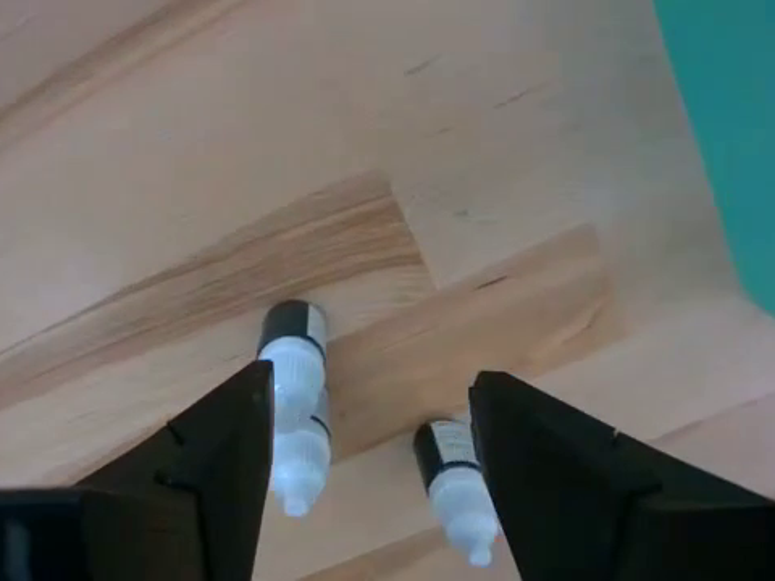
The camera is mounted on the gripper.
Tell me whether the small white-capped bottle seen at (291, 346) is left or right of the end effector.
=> left
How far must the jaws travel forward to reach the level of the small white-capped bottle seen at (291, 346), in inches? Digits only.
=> 0.8
